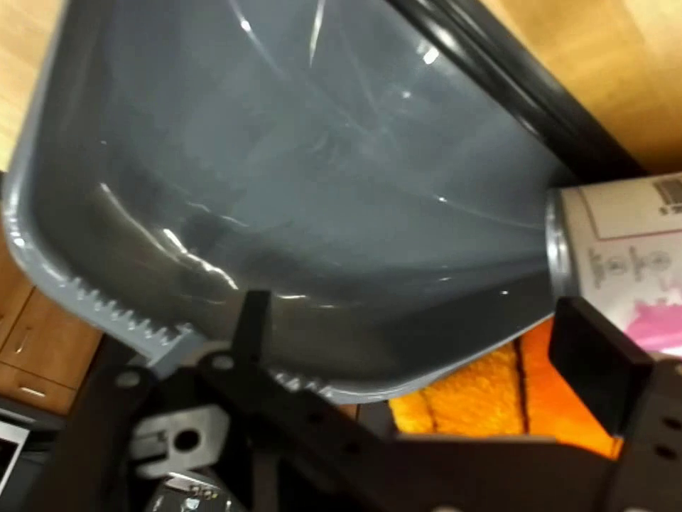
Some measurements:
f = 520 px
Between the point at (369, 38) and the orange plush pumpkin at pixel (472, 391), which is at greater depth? The orange plush pumpkin at pixel (472, 391)
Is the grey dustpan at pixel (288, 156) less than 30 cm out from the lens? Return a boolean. True
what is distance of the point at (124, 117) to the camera About 21.7 cm
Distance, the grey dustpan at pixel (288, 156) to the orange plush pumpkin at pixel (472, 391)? About 13.9 cm
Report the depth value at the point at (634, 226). About 17.5 cm
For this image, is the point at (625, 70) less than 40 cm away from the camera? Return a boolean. True
